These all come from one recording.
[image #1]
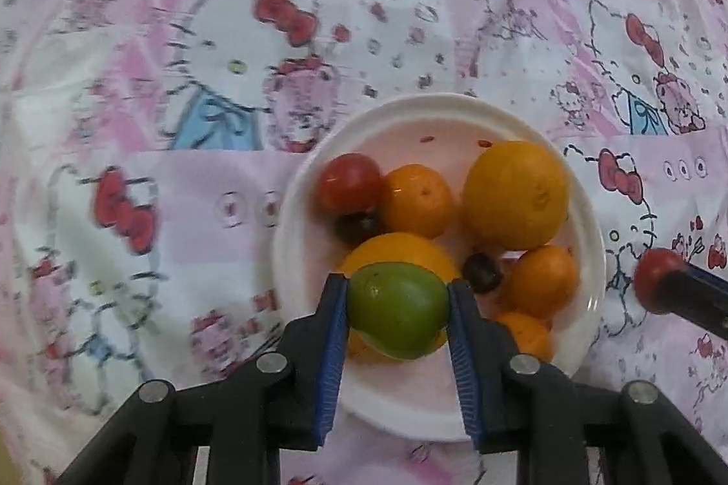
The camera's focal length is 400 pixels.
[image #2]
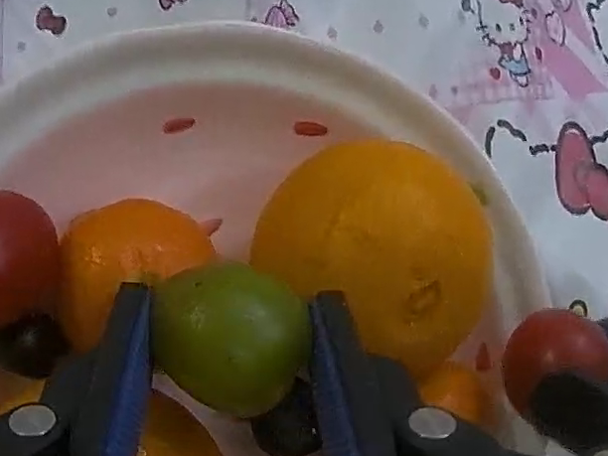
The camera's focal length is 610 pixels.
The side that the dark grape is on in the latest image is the left.
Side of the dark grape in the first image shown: right.
